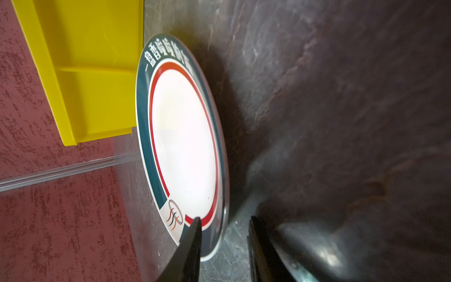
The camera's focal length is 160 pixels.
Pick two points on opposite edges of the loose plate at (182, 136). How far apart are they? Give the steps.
Real size ≈ 15.4 cm
Edge pixels: (163, 34), (202, 261)
Size in pixels = sqrt((202 - 163)^2 + (261 - 34)^2) = 230 px
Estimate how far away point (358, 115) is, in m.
0.052
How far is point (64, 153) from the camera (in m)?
0.685
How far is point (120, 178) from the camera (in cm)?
71.3
